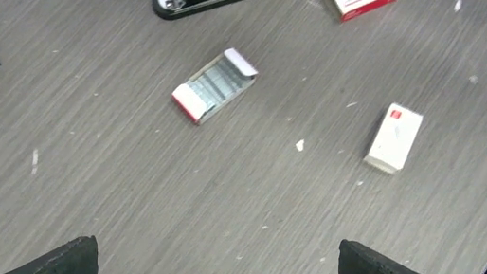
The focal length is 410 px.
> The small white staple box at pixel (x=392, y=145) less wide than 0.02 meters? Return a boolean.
false
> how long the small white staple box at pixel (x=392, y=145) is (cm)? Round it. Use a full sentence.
In the real world, the longest dimension of the small white staple box at pixel (x=392, y=145) is about 6 centimeters.
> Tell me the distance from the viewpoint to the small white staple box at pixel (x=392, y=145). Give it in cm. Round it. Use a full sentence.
The depth of the small white staple box at pixel (x=392, y=145) is 36 centimeters.
